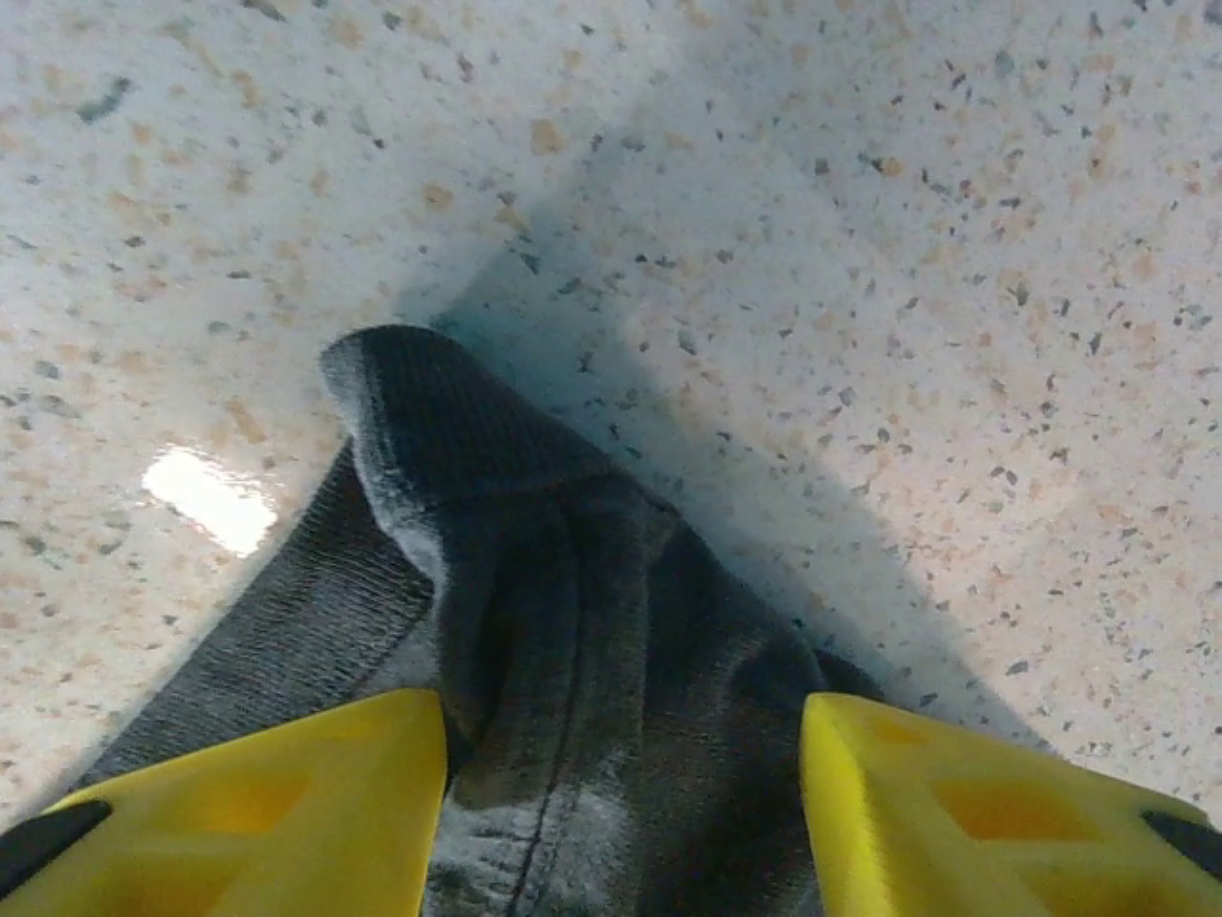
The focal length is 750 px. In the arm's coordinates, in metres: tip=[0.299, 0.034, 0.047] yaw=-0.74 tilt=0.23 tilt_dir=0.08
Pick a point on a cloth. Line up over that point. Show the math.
Cloth: pixel (472, 554)
Going straight down, the gripper lands at: (620, 730)
Error right in the picture ≈ -0.017 m
Error up in the picture ≈ 0.021 m
Picture right, in the arm's axes = (cos(yaw), sin(yaw)) = (cos(-0.74), sin(-0.74)) = (0.738, -0.674)
Picture up, in the arm's axes = (-sin(yaw), cos(yaw)) = (0.674, 0.738)
Move = error right × picture right + error up × picture up = -0.017 × (0.738, -0.674) + 0.021 × (0.674, 0.738) = (0.002, 0.027) m
Goal = tip + move = (0.299, 0.034) + (0.002, 0.027) = (0.301, 0.061) m
Length of the move = √(0.002² + 0.027²) = 0.027 m
Lined up before moving (within 0.02 m)? 0.027 ≥ 0.02, so no
